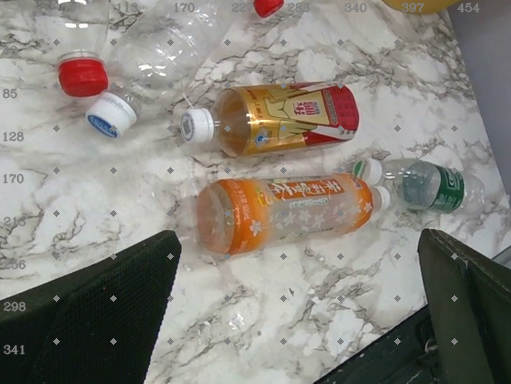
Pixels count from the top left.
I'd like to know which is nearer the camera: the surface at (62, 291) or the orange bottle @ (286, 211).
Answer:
The surface at (62, 291).
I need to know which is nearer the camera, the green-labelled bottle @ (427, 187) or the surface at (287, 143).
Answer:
The surface at (287, 143).
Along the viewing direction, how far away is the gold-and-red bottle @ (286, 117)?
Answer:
~388 millimetres.
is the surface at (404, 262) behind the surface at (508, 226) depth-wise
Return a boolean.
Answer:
False
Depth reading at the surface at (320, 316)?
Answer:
~441 millimetres.
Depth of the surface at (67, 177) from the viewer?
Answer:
~346 millimetres.
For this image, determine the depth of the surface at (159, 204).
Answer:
~378 millimetres.
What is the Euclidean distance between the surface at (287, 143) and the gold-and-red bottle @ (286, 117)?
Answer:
~27 millimetres.
